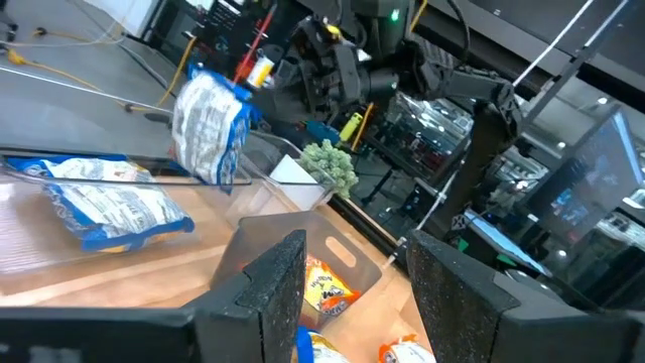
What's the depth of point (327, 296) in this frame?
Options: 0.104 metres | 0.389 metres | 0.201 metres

0.389 metres

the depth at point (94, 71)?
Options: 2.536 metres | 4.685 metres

2.536 metres

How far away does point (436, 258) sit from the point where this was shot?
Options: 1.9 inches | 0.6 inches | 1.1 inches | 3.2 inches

3.2 inches

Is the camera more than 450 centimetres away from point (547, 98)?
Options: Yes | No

No

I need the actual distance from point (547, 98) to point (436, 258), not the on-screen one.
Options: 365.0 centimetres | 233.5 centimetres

365.0 centimetres

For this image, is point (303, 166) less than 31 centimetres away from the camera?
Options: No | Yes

No

